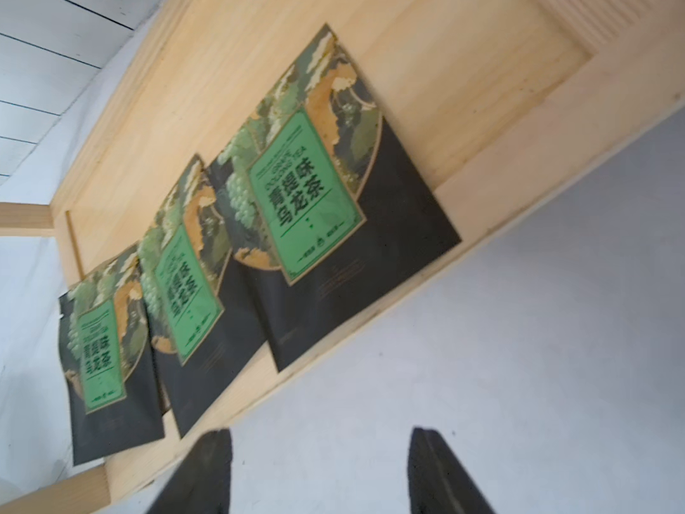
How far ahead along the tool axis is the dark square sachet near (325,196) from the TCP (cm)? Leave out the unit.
7.0

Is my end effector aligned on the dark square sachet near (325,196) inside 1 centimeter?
No

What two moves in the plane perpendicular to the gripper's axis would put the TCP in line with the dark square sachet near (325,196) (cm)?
0.1 right, 2.7 up

